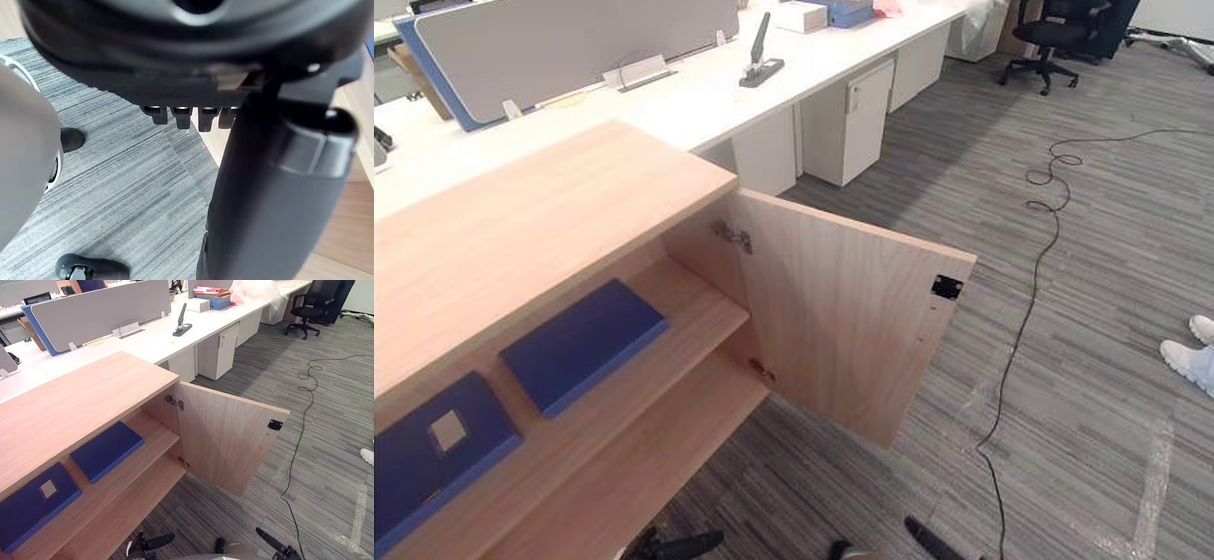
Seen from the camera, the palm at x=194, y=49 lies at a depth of 0.043 m.
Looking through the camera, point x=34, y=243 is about 0.468 m away.
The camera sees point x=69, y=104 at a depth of 0.543 m.
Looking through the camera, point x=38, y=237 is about 0.471 m away.
